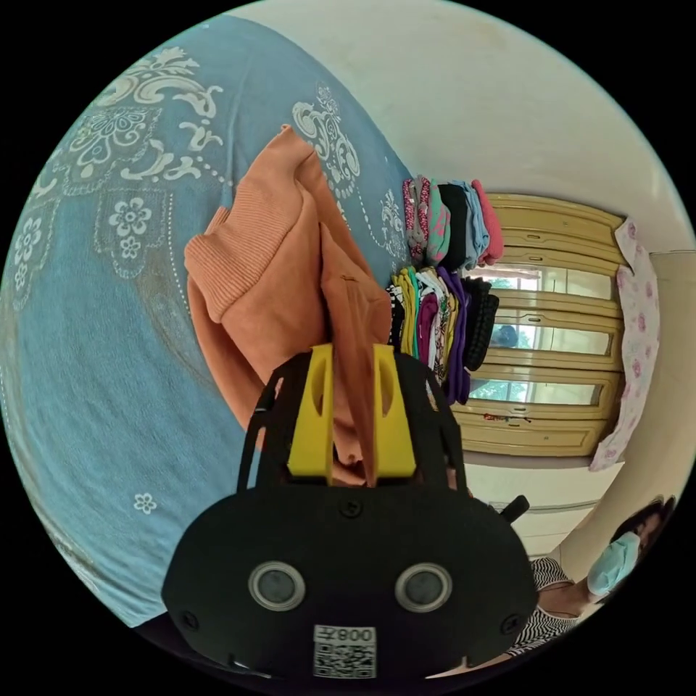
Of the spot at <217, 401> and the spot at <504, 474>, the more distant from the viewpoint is the spot at <504, 474>.
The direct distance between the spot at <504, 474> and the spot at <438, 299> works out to 2.43 metres.
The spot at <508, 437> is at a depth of 1.77 metres.
